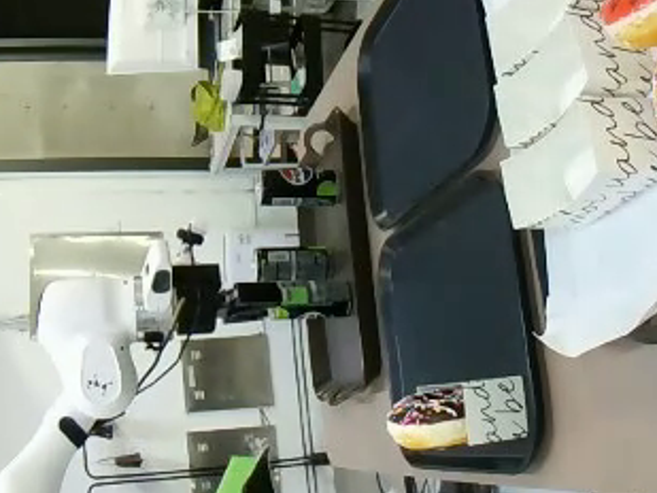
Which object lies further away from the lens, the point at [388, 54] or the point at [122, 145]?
point at [122, 145]
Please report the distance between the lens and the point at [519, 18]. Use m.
0.502
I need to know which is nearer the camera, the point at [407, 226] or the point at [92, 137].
point at [407, 226]
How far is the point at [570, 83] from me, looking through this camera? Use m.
0.440
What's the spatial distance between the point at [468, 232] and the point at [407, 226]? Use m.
0.152
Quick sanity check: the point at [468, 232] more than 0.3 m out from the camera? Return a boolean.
true
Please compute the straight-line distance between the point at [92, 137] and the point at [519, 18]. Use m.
3.766
